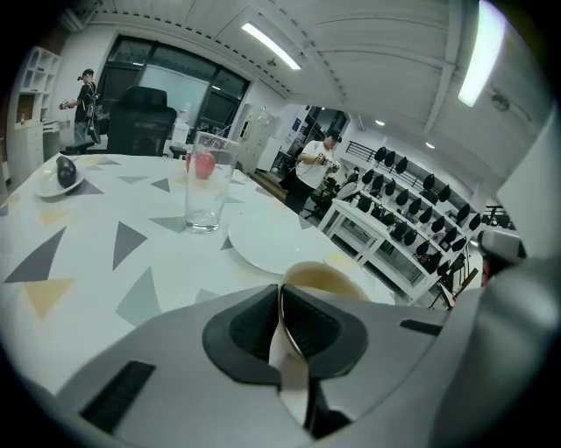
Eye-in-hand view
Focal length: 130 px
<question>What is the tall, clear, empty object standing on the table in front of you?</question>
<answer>A drinking glass</answer>
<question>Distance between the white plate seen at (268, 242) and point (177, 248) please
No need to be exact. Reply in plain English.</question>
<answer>Straight line: 13 cm.</answer>
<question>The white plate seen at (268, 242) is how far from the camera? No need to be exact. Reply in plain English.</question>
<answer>I'd say 22 cm.</answer>
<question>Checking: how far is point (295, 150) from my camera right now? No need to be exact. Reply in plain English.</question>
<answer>Its depth is about 508 cm.</answer>
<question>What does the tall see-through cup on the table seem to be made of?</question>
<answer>Clear glass or plastic</answer>
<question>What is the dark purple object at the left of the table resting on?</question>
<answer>A white plate</answer>
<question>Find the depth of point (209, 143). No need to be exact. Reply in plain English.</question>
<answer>It's 13 cm away.</answer>
